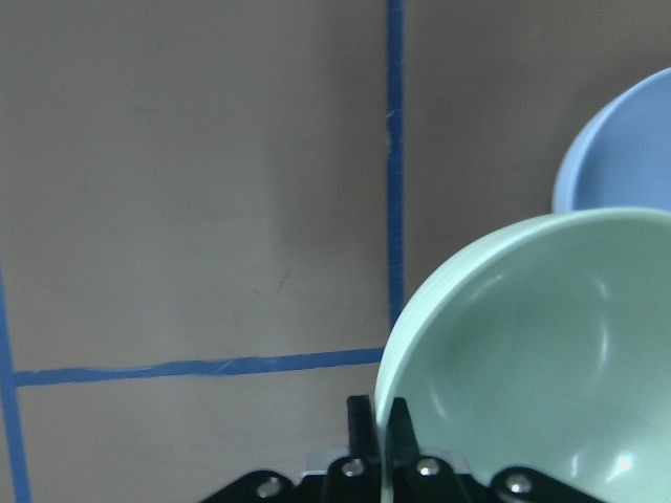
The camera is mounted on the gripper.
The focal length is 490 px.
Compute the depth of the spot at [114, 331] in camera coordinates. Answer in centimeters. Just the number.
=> 30
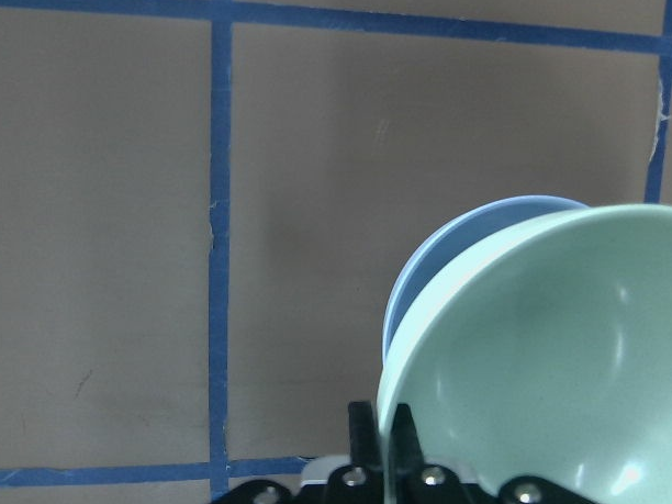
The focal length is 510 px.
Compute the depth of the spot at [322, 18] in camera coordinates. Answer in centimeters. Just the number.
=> 26
